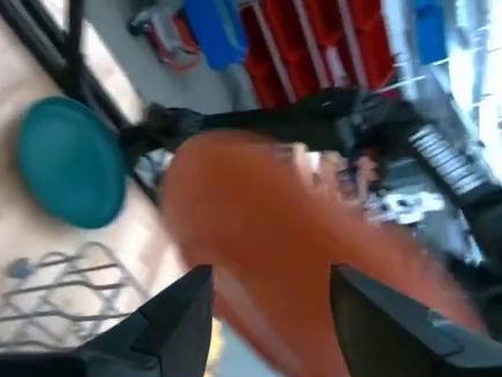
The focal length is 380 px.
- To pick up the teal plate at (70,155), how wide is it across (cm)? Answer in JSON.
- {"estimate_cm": 18.0}
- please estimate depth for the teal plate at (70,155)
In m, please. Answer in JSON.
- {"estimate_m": 0.547}
